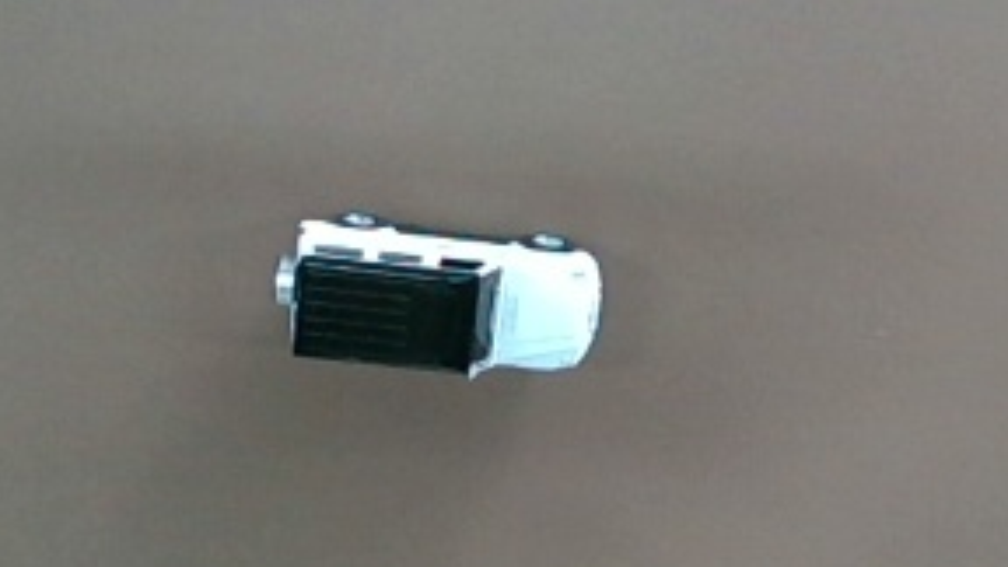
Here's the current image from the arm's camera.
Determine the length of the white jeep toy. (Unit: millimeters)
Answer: 131 mm
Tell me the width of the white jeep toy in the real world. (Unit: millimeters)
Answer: 54 mm
